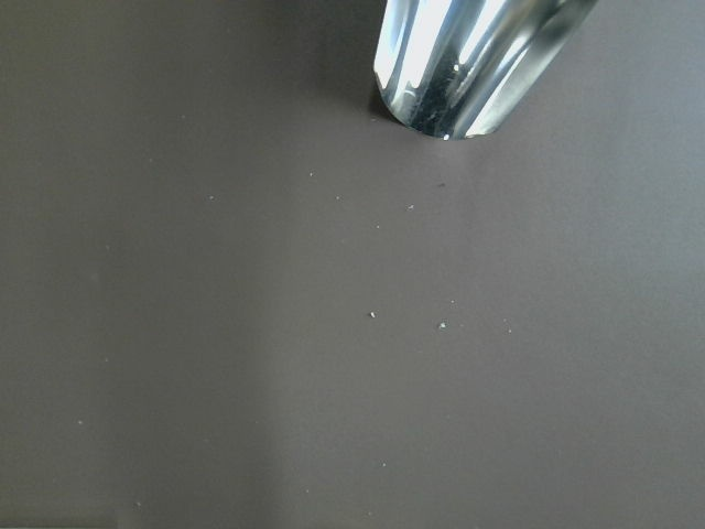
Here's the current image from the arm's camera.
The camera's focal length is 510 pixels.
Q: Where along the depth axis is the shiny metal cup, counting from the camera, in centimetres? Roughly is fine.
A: About 25 cm
